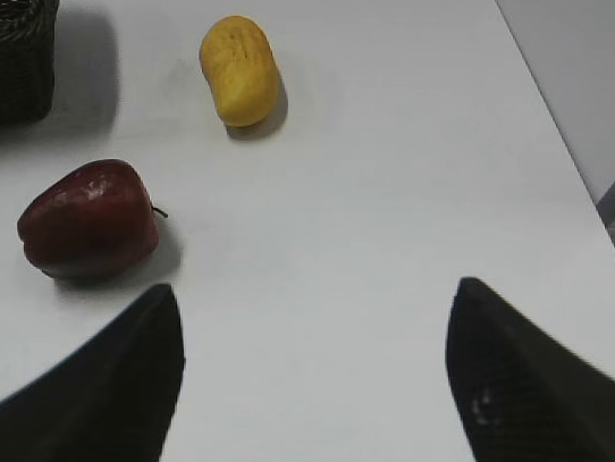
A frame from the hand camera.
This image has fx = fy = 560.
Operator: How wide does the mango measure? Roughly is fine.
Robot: 6 cm
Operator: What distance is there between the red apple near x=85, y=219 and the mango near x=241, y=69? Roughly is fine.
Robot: 19 cm
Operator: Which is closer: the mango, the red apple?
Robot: The red apple
